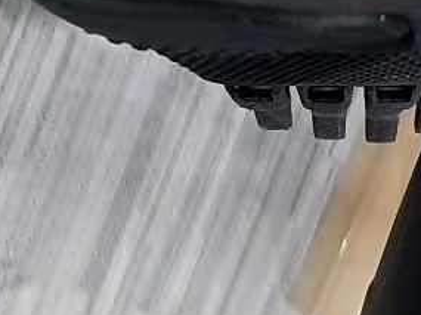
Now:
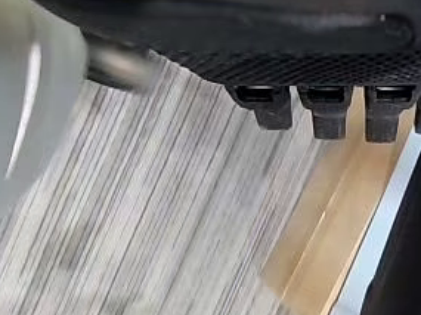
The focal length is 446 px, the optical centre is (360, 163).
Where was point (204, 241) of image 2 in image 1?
[243, 276]
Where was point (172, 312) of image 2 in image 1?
out of view
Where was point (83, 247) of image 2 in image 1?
[155, 293]
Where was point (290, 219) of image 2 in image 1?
[310, 250]
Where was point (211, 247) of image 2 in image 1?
[249, 281]
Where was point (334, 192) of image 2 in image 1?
[348, 227]
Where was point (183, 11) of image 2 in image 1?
on the gripper
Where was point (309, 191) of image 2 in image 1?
[325, 226]
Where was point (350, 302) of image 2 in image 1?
out of view
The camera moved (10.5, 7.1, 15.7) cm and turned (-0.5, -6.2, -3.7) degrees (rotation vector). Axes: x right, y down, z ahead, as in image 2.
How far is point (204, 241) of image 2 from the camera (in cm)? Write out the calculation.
In image 1: (243, 276)
Lens distortion: small
Without the rotation = (243, 276) rotated by (0.5, 6.2, 3.7) degrees = (287, 263)
Shift in x = 287 - 204 = 83 px
Pixels from centre = 287 - 360 = -73 px
Depth = (focal length * move right - pixels from centre * move ahead) / shift = (446 * 10.5 - (-73) * 15.7) / 83 = (4683 - (-1146.1)) / 83 = 5829.1 / 83 = 70.2 cm
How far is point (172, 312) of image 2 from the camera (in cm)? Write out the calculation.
In image 1: out of view, so can't triangulate
Depth by eye ~ 70.6 cm
